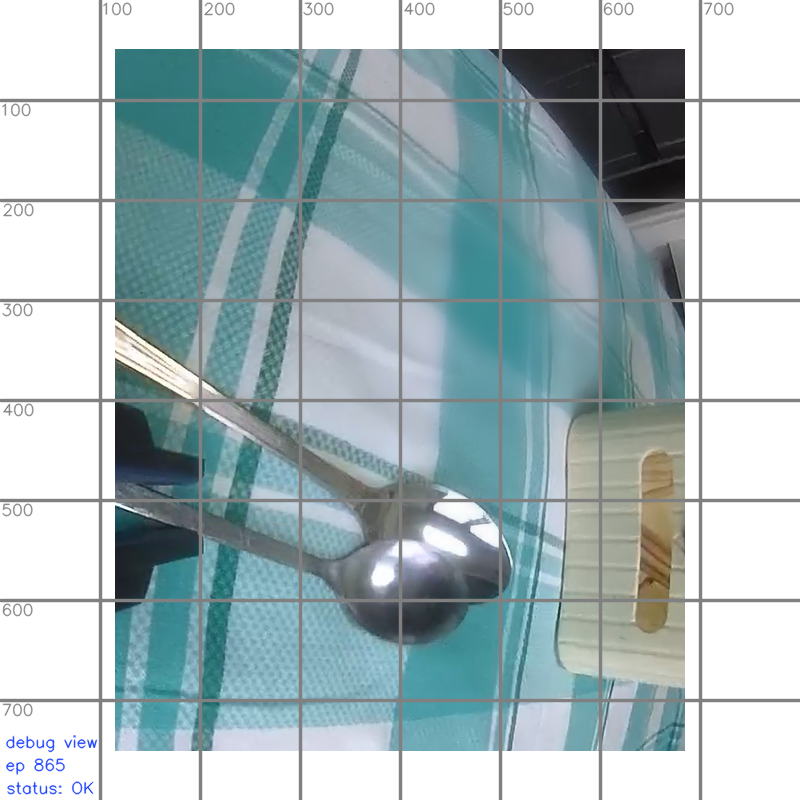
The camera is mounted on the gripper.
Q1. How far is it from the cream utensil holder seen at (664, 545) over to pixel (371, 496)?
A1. 167 millimeters

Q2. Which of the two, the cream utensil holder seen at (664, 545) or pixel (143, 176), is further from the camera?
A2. the cream utensil holder seen at (664, 545)

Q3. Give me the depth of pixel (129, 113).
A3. 121 millimeters

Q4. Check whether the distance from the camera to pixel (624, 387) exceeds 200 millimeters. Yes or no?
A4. yes

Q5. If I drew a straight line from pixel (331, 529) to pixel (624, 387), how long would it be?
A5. 328 millimeters

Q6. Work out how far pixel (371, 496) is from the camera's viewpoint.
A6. 160 millimeters

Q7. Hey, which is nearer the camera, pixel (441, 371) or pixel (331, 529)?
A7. pixel (331, 529)

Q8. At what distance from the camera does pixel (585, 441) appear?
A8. 274 millimeters

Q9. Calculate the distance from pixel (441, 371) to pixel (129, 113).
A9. 152 millimeters

